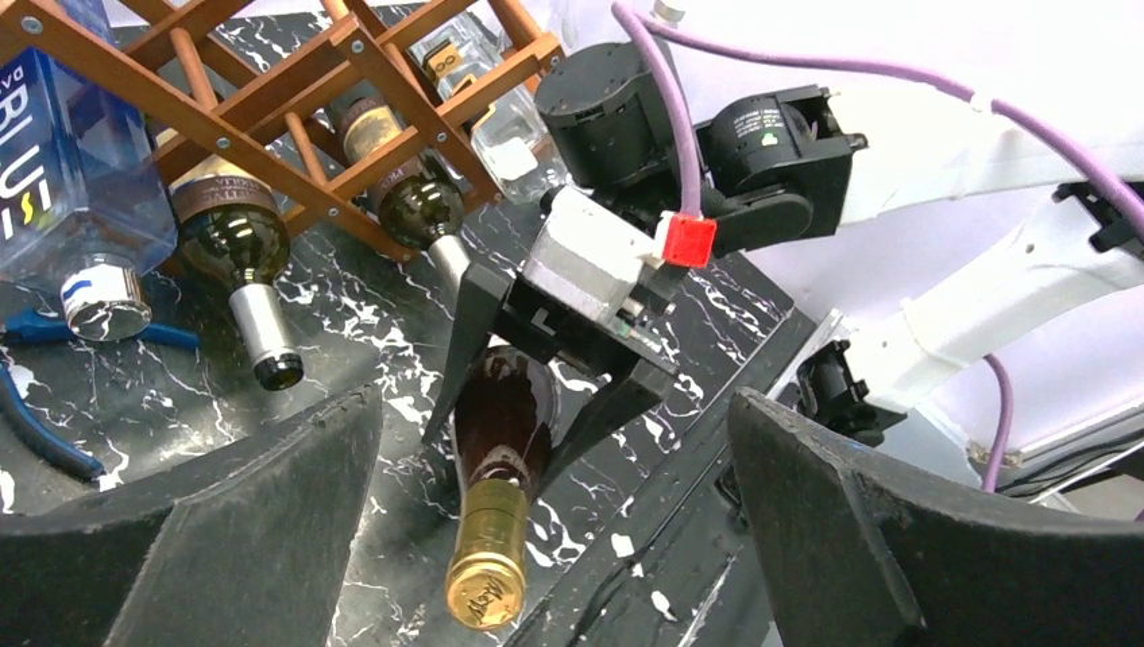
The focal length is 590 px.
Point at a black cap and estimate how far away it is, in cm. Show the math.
Pixel: (279, 371)
Opposite edges: (257, 378), (302, 366)
Size in the image = √((302 - 257)² + (378 - 366)²) = 47 px
Real size ≈ 2.7 cm
Depth = focal length · real size / size in the image = 590 · 2.7 / 47 = 33.9 cm
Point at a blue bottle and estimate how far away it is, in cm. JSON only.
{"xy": [89, 229], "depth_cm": 27.9}
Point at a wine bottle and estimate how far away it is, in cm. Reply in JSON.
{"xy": [232, 229], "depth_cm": 39.1}
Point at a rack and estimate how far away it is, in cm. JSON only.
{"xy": [228, 128], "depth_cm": 35.9}
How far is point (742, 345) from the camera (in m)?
0.70
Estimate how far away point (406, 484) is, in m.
0.44
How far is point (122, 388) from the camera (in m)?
0.40
